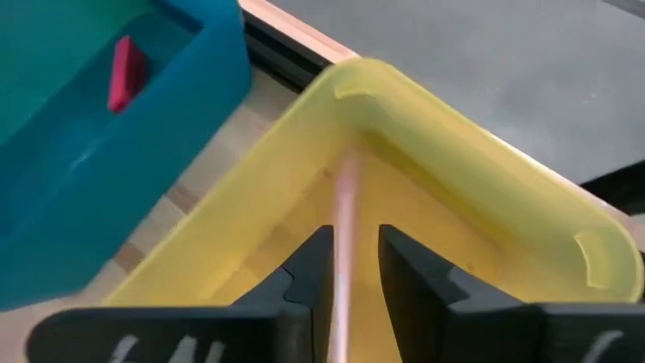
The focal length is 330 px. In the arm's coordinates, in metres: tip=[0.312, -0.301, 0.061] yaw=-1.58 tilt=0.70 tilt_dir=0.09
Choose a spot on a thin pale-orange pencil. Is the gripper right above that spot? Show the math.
Thin pale-orange pencil: pixel (346, 232)
Where the gripper would land: (358, 260)
Error right in the picture ≈ -0.006 m
Error up in the picture ≈ 0.015 m
Picture right, in the arm's axes = (cos(yaw), sin(yaw)) = (cos(-1.58), sin(-1.58)) = (-0.009, -1.000)
Picture up, in the arm's axes = (-sin(yaw), cos(yaw)) = (1.000, -0.009)
Move = error right × picture right + error up × picture up = -0.006 × (-0.009, -1.000) + 0.015 × (1.000, -0.009) = (0.015, 0.006) m
Goal = tip + move = (0.312, -0.301) + (0.015, 0.006) = (0.327, -0.295) m
Distance to move = √(0.015² + 0.006²) = 0.016 m
Lined up (within 0.02 m)? 0.016 < 0.02, so yes
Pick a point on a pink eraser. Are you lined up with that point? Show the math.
Pink eraser: pixel (127, 70)
Where the gripper would land: (358, 260)
Error right in the picture ≈ -0.133 m
Error up in the picture ≈ 0.107 m
Picture right, in the arm's axes = (cos(yaw), sin(yaw)) = (cos(-1.58), sin(-1.58)) = (-0.009, -1.000)
Picture up, in the arm's axes = (-sin(yaw), cos(yaw)) = (1.000, -0.009)
Move = error right × picture right + error up × picture up = -0.133 × (-0.009, -1.000) + 0.107 × (1.000, -0.009) = (0.108, 0.132) m
Goal = tip + move = (0.312, -0.301) + (0.108, 0.132) = (0.420, -0.169) m
Distance to move = √(0.108² + 0.132²) = 0.171 m
Lined up (within 0.02 m)? 0.171 ≥ 0.02, so no
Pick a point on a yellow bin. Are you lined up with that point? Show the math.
Yellow bin: pixel (474, 172)
Where the gripper would land: (358, 260)
Error right in the picture ≈ 0.050 m
Error up in the picture ≈ 0.031 m
Picture right, in the arm's axes = (cos(yaw), sin(yaw)) = (cos(-1.58), sin(-1.58)) = (-0.009, -1.000)
Picture up, in the arm's axes = (-sin(yaw), cos(yaw)) = (1.000, -0.009)
Move = error right × picture right + error up × picture up = 0.050 × (-0.009, -1.000) + 0.031 × (1.000, -0.009) = (0.031, -0.050) m
Goal = tip + move = (0.312, -0.301) + (0.031, -0.050) = (0.343, -0.351) m
Distance to move = √(0.031² + (-0.050)²) = 0.059 m
Lined up (within 0.02 m)? 0.059 ≥ 0.02, so no
